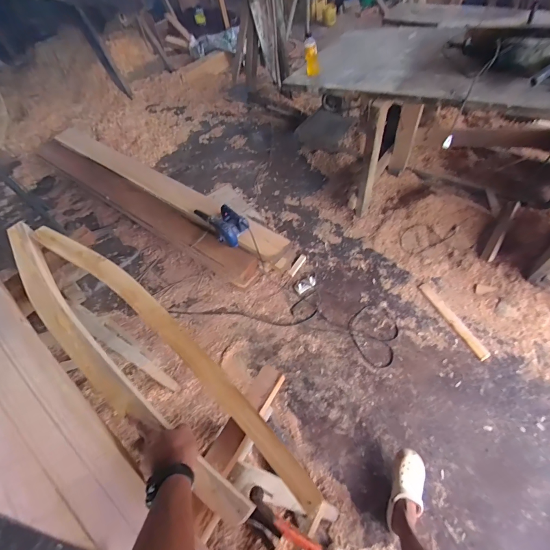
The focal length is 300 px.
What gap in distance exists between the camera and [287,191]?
2395mm

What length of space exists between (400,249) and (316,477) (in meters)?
1.382

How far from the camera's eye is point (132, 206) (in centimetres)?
244.4

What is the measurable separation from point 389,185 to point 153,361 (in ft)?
6.497

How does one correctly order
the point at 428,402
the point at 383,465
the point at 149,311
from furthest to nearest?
the point at 428,402 > the point at 383,465 > the point at 149,311

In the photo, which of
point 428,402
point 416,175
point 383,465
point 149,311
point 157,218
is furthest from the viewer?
point 157,218

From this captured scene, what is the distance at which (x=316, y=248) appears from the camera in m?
2.057

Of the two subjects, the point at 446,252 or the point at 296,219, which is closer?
the point at 446,252

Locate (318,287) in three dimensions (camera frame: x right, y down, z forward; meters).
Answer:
(0.273, 0.072, 1.825)

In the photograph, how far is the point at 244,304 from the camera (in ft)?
6.171

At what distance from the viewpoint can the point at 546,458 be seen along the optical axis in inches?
48.00

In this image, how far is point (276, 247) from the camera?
1.713 meters

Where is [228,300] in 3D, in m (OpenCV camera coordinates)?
(-0.273, 0.151, 1.882)

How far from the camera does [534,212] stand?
162.1 cm

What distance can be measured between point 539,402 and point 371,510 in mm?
921

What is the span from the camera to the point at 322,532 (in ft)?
3.919

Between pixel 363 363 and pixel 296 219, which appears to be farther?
pixel 296 219

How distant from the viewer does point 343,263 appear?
193.4 centimetres

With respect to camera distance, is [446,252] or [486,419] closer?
[486,419]

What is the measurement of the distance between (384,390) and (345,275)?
27.42 inches

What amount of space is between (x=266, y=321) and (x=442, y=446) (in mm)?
1034

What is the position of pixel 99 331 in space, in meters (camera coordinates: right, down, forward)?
(-0.671, 0.215, 1.238)

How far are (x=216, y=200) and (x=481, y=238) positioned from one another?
6.312 feet
